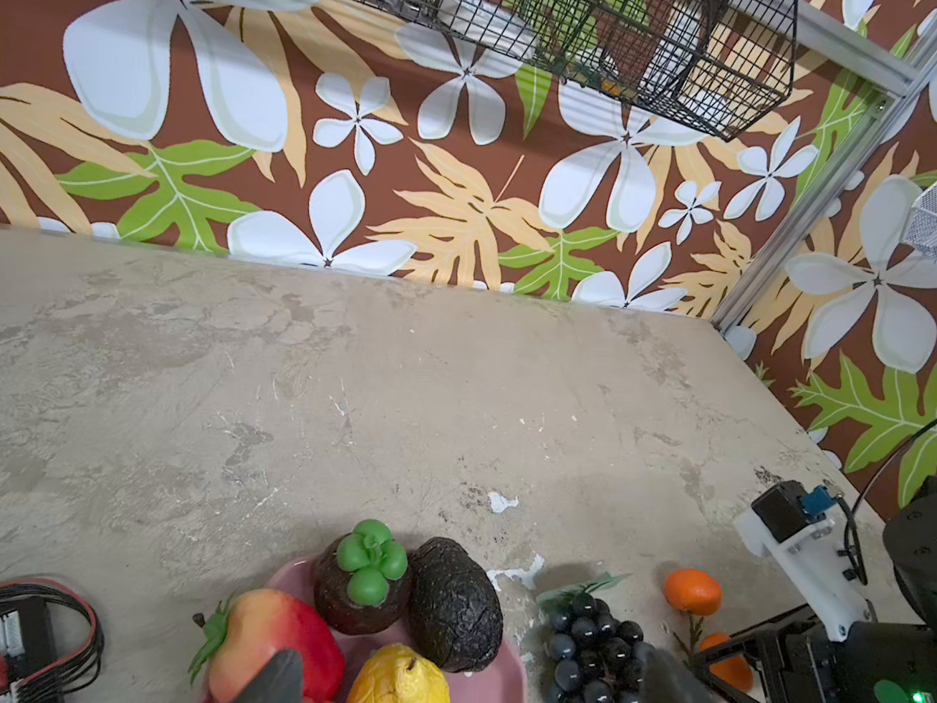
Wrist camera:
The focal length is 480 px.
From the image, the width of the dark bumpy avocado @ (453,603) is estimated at 2.2 inches.
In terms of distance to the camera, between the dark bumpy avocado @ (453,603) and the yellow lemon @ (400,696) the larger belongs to the dark bumpy avocado.
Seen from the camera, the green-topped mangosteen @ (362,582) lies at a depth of 11.0 inches.
